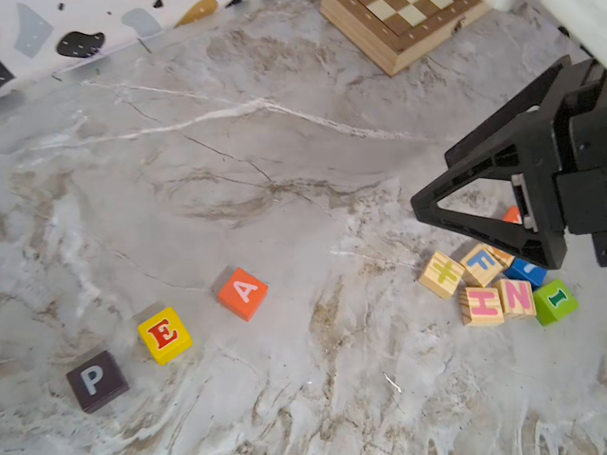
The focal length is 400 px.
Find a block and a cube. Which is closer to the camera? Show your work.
Block: at (164, 333), depth ≈ 29.3 cm
Cube: at (556, 301), depth ≈ 35.0 cm
Comparison: 29.3 < 35.0
Answer: block
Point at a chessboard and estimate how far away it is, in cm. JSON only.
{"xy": [401, 5], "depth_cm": 45.8}
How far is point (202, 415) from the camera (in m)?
0.294
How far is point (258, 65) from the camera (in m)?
0.433
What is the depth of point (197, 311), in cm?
32.3
